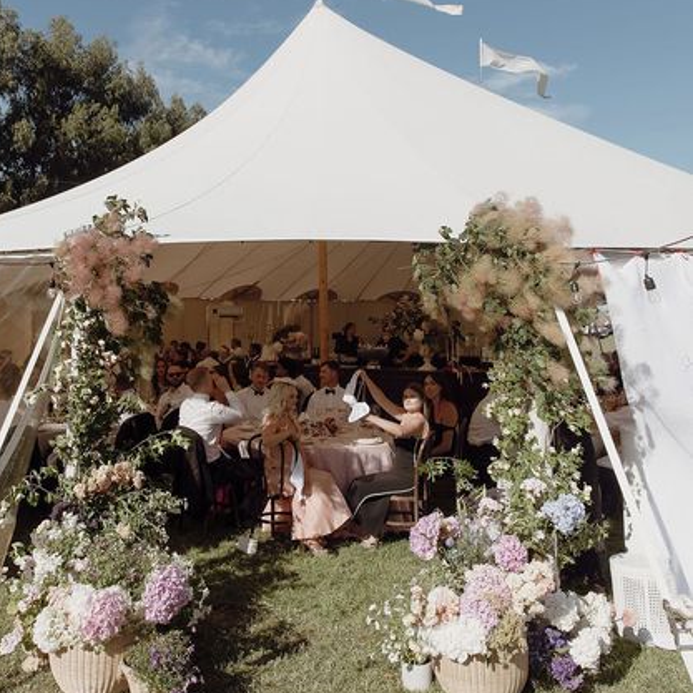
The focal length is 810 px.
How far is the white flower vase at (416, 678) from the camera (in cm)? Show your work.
Opposite edges: (400, 678), (433, 678)
Actual size: about 14.5 cm
Size in pixels = 433 - 400 = 33 px
Depth = focal length * actual size / size in pixels = 810 * 14.5 / 33 = 355.9 cm
